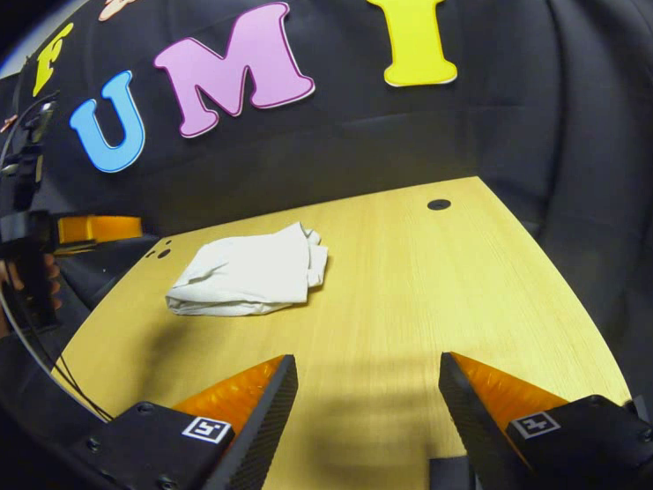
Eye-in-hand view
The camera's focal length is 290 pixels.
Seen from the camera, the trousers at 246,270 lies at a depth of 52.3 centimetres.
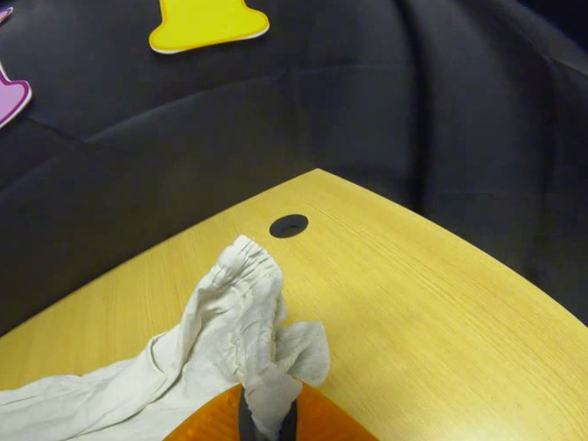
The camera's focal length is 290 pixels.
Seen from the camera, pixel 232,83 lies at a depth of 34.6 centimetres.
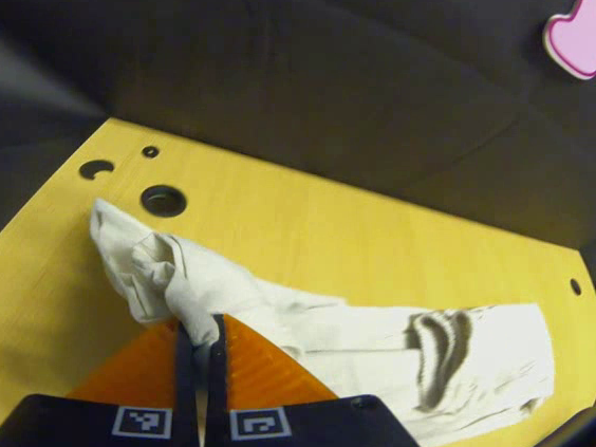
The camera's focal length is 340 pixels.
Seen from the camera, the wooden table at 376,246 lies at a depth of 43.3 centimetres.
